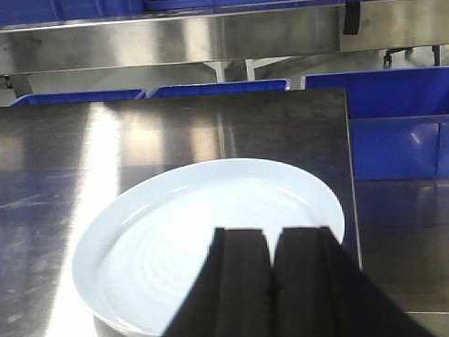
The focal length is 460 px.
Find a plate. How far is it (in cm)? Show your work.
Position in the image: (139, 256)
Opposite edges: (82, 298), (311, 174)
Size in the image = sqrt((311 - 82)^2 + (298 - 174)^2) = 260 px
Physical size ≈ 18.0 cm
Distance from the camera = focal length * physical size / size in the image = 460 * 18.0 / 260 = 31.8 cm
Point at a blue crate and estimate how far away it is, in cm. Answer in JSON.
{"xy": [424, 122], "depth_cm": 108.4}
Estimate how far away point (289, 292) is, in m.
0.092
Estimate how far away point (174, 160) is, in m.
0.458
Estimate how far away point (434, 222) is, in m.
1.003
